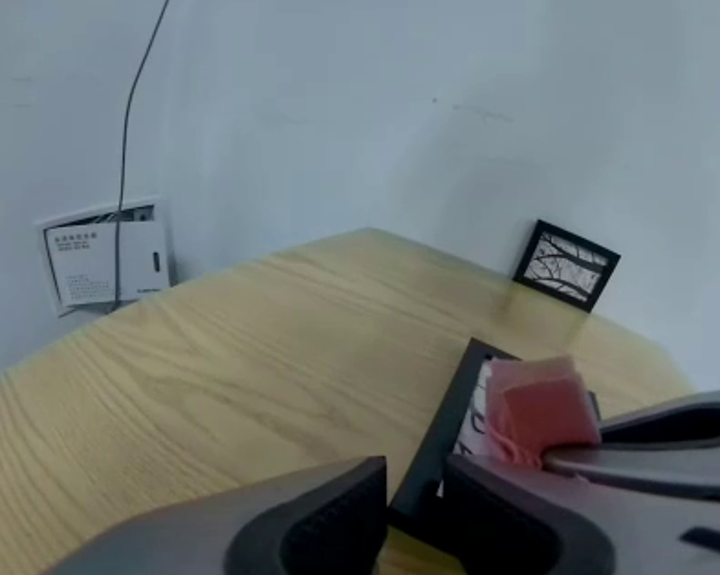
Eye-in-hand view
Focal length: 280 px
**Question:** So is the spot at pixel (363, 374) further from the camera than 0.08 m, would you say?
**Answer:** Yes

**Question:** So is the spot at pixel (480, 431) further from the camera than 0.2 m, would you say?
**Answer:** No

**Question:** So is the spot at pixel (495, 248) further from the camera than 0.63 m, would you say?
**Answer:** No

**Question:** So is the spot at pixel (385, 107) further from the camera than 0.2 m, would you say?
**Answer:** Yes

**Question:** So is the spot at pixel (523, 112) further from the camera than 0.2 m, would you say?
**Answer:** Yes

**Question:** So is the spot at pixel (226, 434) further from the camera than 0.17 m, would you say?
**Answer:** No

